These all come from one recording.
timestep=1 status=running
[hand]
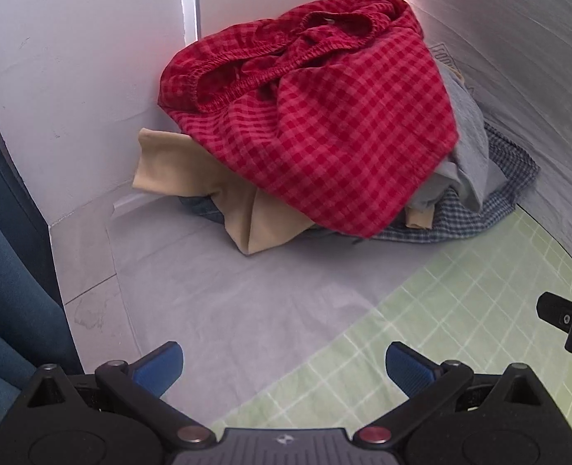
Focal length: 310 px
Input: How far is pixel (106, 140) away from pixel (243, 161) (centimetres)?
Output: 22.8
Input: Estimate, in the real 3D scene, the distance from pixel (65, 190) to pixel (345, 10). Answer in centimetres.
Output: 45.6
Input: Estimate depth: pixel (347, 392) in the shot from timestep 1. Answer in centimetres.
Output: 23.6
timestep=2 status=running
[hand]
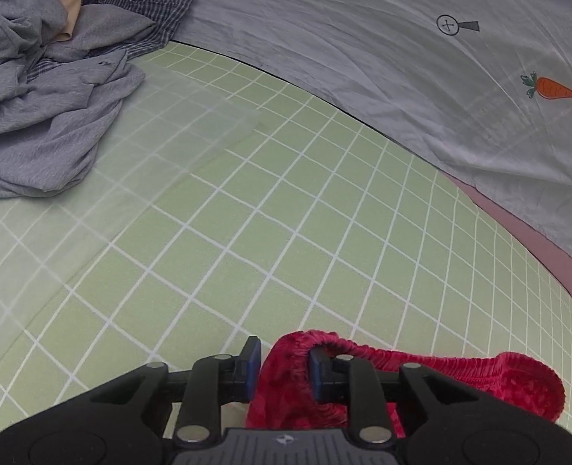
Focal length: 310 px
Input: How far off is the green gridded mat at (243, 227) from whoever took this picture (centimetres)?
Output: 24.2
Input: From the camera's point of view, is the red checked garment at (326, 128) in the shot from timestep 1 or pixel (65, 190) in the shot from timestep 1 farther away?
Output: pixel (65, 190) in the shot from timestep 1
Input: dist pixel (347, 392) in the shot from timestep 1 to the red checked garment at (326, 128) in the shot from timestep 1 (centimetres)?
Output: 23.8
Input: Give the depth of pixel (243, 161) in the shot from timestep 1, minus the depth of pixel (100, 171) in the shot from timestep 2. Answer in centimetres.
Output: 4.9
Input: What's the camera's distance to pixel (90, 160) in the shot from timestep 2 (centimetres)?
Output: 22.9
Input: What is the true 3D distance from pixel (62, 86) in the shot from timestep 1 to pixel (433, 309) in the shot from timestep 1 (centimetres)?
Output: 51.1
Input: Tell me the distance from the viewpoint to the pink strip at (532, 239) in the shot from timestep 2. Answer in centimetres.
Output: 35.8
